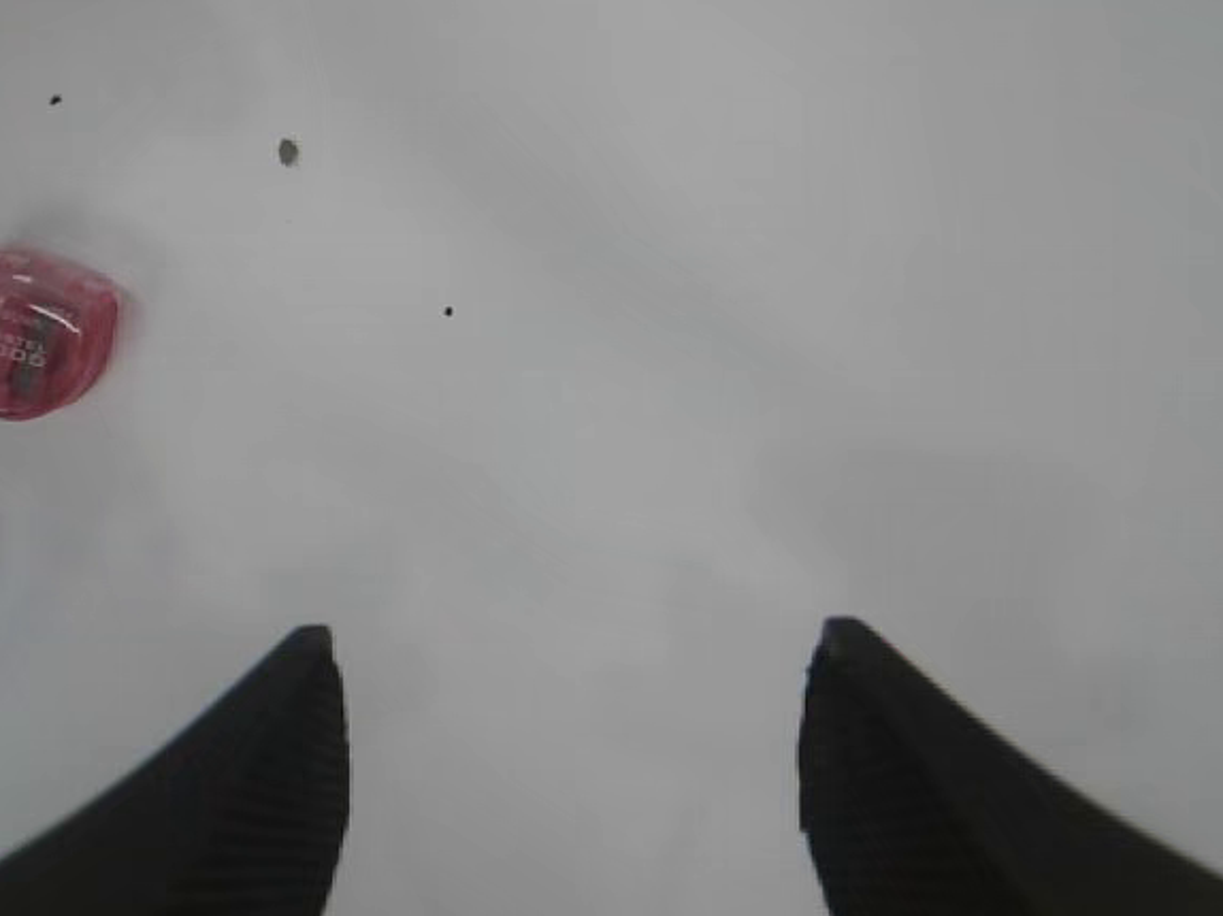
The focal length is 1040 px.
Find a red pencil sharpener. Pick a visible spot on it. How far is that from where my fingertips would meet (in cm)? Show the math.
Where the fingertips would meet: at (570, 651), depth ≈ 12.1 cm
Red pencil sharpener: at (28, 329), depth ≈ 26.2 cm
Ahead = object depth - fingertip depth = 26.2 - 12.1 = 14.1 cm
Right of the fingertips ≈ -13.6 cm
Down from the fingertips ≈ -5.1 cm
Total distance = √(ahead² + right² + down²) = √(14.1² + (-13.6)² + (-5.1)²) = 20.2 cm
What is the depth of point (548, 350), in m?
0.293
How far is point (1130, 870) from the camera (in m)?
0.071
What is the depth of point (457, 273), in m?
0.287
